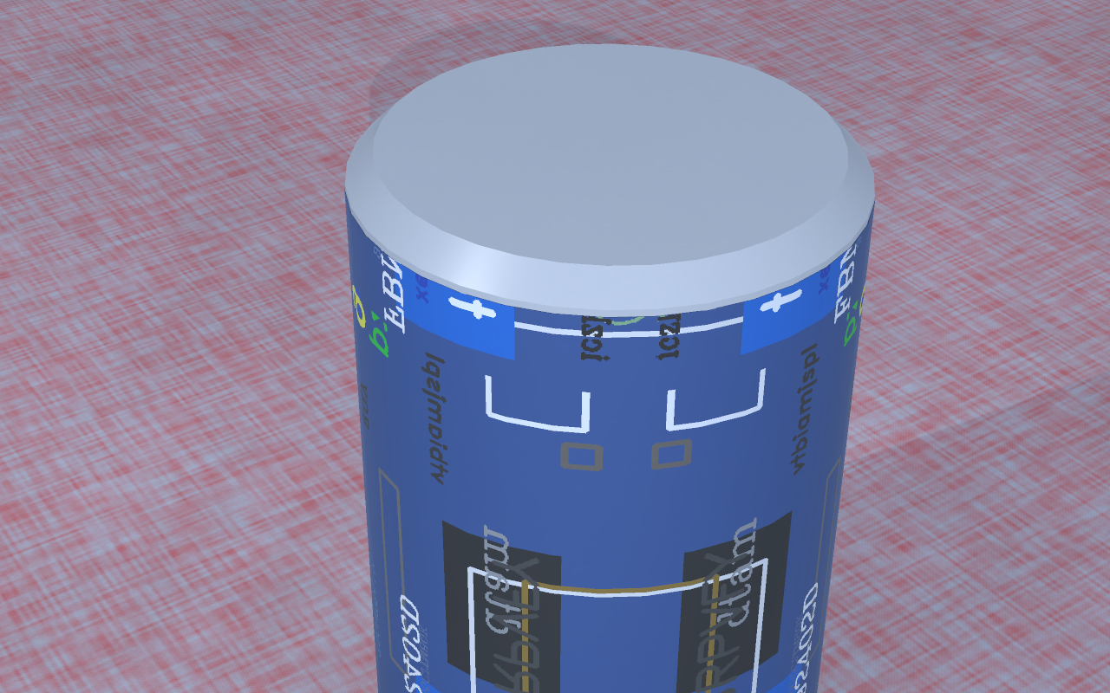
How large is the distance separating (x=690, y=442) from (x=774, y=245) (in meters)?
0.028

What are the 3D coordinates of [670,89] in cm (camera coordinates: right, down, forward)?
(1.7, -3.8, 26.9)

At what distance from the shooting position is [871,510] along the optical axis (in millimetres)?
362

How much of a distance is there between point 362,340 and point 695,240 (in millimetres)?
53

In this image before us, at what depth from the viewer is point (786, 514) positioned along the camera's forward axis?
0.257 metres

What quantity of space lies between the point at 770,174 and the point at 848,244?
1.5 centimetres

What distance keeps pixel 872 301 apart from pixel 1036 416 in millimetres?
54

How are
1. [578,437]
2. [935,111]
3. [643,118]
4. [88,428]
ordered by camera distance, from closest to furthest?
[578,437] < [643,118] < [88,428] < [935,111]

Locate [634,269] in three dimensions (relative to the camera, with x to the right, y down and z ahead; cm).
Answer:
(1.0, -1.0, 22.7)

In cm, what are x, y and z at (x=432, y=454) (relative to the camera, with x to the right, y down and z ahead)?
(-1.7, 1.5, 25.0)

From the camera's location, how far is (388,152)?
252 mm

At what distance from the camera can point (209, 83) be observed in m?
0.521

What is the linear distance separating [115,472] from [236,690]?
70 mm

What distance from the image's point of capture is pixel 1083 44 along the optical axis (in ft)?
1.791

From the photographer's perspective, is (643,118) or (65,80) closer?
(643,118)

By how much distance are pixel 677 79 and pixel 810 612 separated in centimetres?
8.3

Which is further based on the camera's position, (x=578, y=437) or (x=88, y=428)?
(x=88, y=428)

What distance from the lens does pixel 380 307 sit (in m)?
0.246

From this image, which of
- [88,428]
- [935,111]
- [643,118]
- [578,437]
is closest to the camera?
[578,437]

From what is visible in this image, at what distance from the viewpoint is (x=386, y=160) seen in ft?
0.819

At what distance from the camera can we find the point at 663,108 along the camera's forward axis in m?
0.263

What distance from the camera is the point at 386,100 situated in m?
0.512

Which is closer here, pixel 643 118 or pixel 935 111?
pixel 643 118
